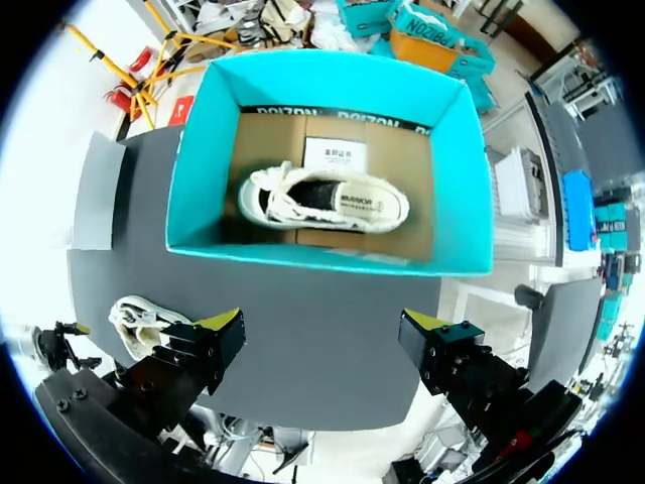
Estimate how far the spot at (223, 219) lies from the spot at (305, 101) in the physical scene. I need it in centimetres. About 25.7 centimetres
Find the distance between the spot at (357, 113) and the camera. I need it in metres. About 0.335 metres
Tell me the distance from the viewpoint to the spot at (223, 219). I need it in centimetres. About 35.0 centimetres
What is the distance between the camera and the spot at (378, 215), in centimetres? About 31.7 centimetres
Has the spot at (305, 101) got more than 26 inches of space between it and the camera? No
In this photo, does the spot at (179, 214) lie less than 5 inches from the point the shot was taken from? No
